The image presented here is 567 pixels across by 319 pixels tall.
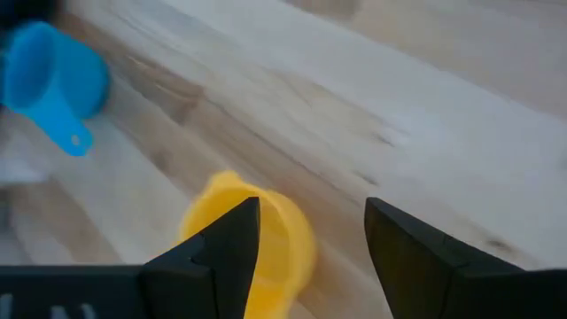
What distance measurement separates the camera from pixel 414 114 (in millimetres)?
174

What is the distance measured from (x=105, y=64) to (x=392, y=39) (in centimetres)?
27.5

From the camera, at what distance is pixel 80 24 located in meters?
0.314

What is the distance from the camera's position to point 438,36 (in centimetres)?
17.3

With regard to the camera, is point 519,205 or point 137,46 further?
point 137,46

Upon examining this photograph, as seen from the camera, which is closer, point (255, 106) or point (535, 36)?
point (535, 36)

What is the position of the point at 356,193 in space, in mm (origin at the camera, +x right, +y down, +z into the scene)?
(45, 20, 182)

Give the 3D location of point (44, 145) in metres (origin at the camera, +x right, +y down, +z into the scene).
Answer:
(-0.268, -0.018, 0.315)

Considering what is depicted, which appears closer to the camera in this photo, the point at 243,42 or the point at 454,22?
the point at 454,22

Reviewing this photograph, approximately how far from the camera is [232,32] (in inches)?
9.16

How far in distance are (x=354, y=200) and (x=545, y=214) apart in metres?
0.096

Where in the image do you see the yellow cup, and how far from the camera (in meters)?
(279, 244), 0.195 meters

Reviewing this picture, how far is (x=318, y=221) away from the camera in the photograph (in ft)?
0.621

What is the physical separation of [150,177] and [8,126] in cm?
24.8

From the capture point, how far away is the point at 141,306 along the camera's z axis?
0.112 feet

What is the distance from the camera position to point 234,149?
22.0 centimetres

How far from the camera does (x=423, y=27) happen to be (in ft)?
0.581

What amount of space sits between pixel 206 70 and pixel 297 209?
0.456ft
